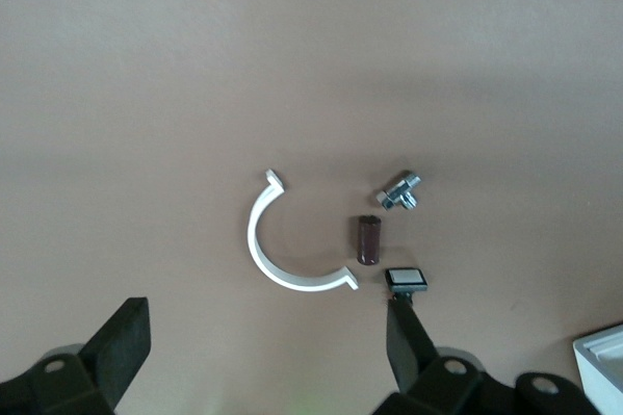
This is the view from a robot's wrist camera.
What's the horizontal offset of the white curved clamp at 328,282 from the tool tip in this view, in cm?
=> right 5.7
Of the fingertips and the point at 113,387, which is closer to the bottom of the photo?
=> the point at 113,387
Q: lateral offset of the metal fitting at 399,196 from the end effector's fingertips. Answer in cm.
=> right 14.5
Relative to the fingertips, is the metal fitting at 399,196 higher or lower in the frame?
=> higher
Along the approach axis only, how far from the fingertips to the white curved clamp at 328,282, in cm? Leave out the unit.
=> 37.8
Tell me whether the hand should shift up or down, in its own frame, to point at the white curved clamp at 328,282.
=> down
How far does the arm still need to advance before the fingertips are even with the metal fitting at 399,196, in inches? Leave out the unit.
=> 13.8
